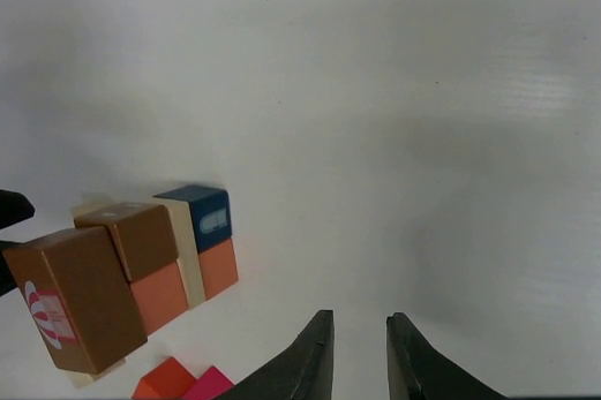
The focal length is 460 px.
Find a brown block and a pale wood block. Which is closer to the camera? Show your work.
Brown block: pixel (66, 271), depth ≈ 18.4 cm
Pale wood block: pixel (179, 210), depth ≈ 23.1 cm
Depths: 18.4 < 23.1
Closer: brown block
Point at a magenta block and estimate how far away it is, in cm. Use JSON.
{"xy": [212, 383], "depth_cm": 32.1}
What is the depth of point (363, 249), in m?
0.239
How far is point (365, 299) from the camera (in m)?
0.250
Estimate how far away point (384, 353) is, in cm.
25.8
